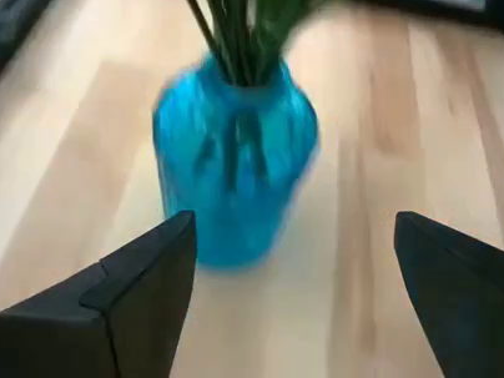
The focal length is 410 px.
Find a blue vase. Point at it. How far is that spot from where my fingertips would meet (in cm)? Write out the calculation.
Where the fingertips would meet: at (299, 228), depth ≈ 11.0 cm
Blue vase: at (235, 134), depth ≈ 13.5 cm
Forward = object depth - fingertip depth = 13.5 - 11.0 = 2.5 cm
Right of the fingertips ≈ -1.9 cm
Down from the fingertips ≈ -2.7 cm
Distance = sqrt(forward^2 + right^2 + down^2) = sqrt(2.5^2 + (-1.9)^2 + (-2.7)^2) = 4.1 cm
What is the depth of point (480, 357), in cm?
7.2
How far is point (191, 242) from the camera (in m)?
0.096
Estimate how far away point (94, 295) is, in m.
0.062
